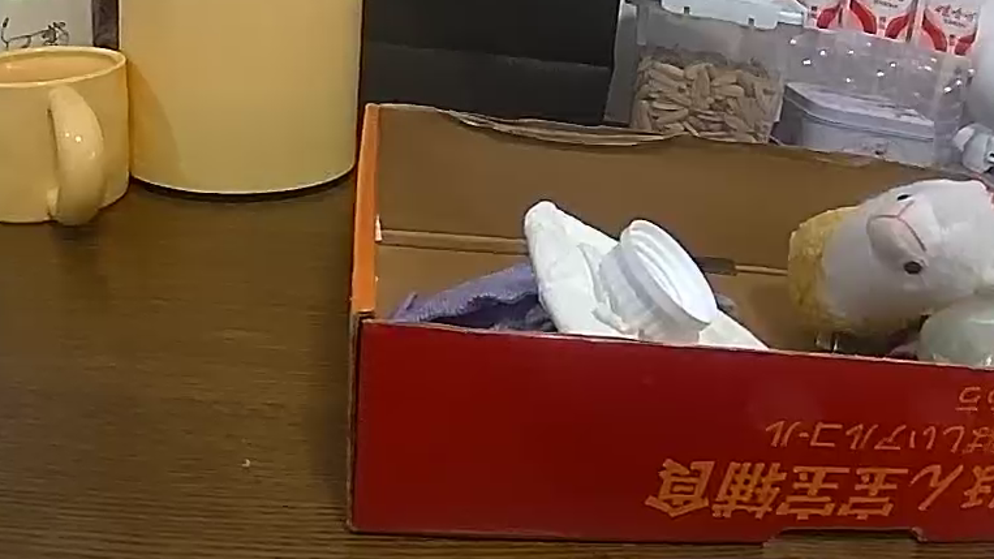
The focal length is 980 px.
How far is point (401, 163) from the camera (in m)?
0.452
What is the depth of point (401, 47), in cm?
62.0
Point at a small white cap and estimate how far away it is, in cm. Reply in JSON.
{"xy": [649, 284], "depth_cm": 28.9}
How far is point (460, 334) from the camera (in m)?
0.244
